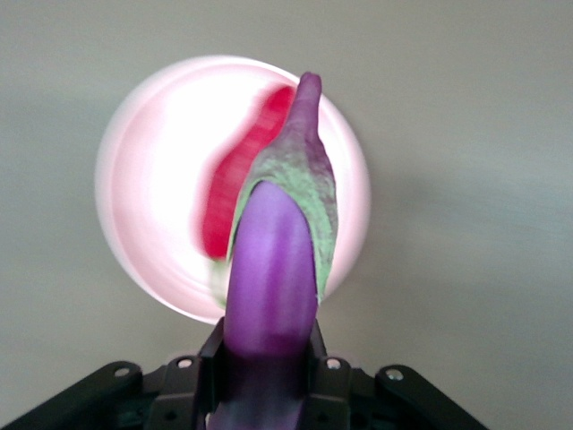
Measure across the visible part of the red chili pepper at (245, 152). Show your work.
Physical span ≈ 13.7 cm
Edge pixels: (204, 249), (273, 90)
Span in the image = √((273 - 204)² + (249 - 90)²) = 173 px
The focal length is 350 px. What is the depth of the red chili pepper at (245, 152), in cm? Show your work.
Distance from the camera = focal length × physical span / span in the image = 350 × 13.7 / 173 = 27.7 cm
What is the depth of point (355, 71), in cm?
25.9
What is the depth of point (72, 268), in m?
0.309
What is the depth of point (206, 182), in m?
0.278
